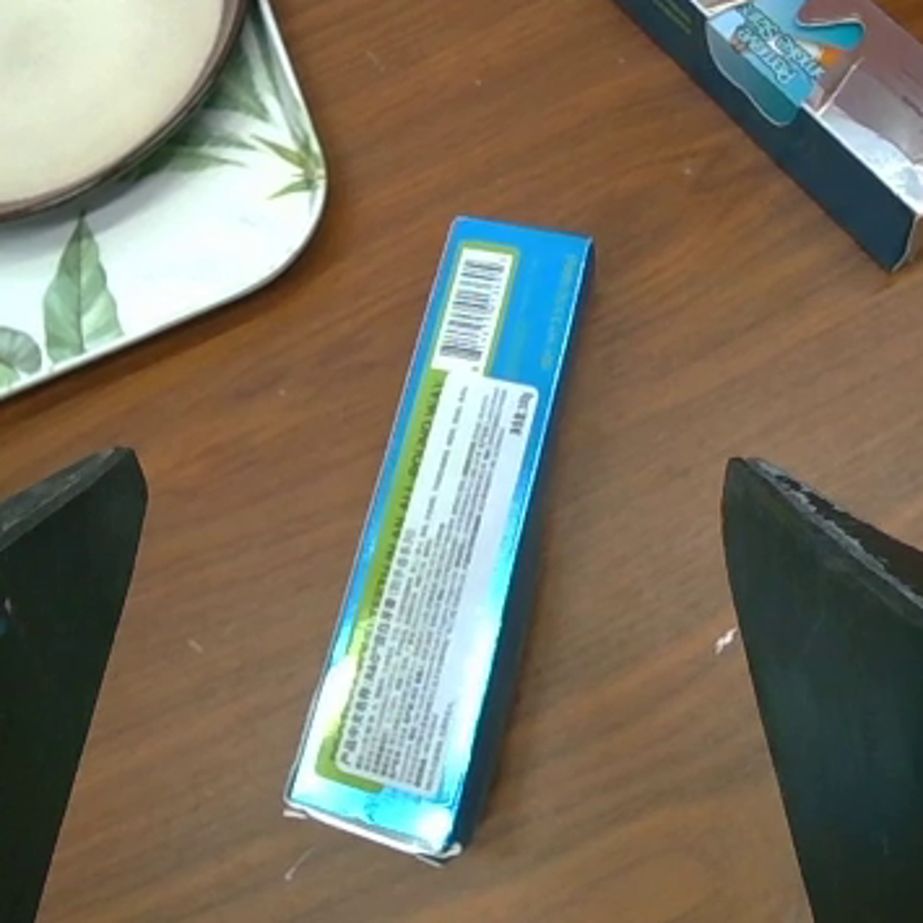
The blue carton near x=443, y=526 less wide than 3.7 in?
yes
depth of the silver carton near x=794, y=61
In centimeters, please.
about 34 cm
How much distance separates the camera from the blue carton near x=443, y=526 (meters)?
about 0.30 m
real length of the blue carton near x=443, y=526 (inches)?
about 7 in
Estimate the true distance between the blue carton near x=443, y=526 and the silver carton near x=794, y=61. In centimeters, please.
about 20 cm
